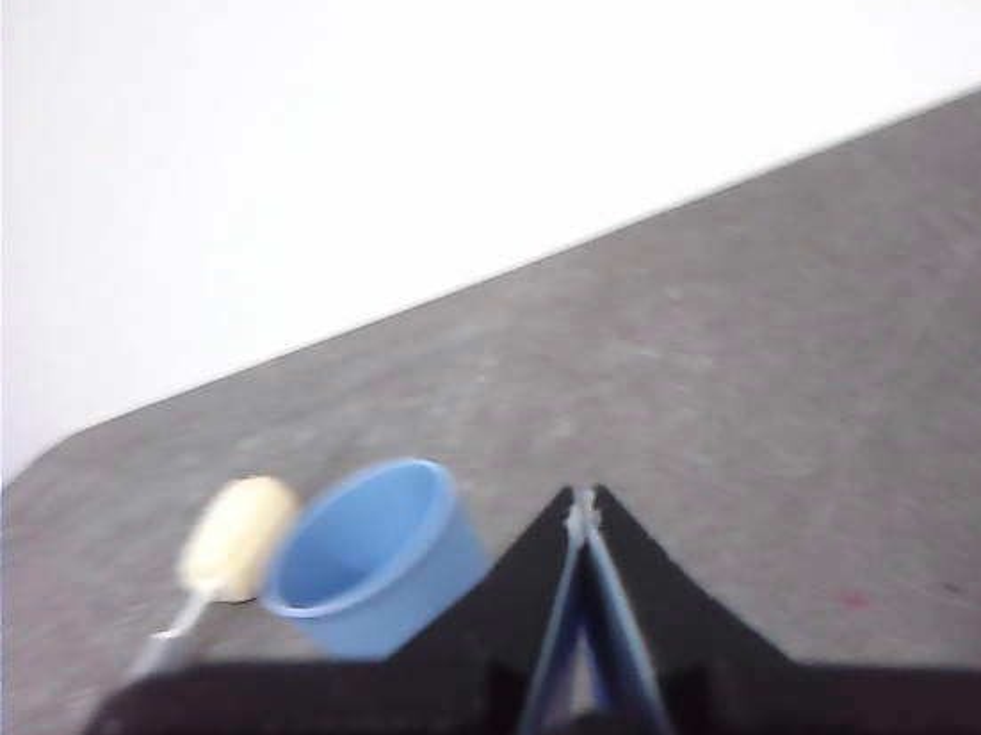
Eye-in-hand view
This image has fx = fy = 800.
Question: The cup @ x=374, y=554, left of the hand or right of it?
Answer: left

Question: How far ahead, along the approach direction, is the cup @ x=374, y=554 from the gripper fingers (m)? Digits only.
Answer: 0.185

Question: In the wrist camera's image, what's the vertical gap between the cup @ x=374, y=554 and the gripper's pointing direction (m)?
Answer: down: 0.141

